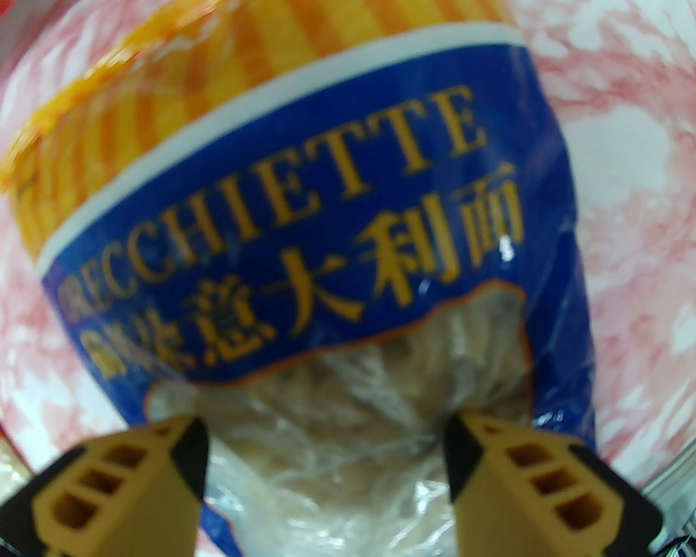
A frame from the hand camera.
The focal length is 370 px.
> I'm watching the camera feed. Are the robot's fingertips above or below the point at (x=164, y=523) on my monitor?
Above
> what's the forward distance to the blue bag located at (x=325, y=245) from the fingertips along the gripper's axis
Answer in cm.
1.0 centimeters
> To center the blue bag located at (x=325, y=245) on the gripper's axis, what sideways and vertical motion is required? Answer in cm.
Left 0.2 centimeters, up 5.4 centimeters
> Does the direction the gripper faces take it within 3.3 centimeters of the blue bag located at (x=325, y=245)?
No
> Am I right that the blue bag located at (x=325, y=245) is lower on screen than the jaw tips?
No
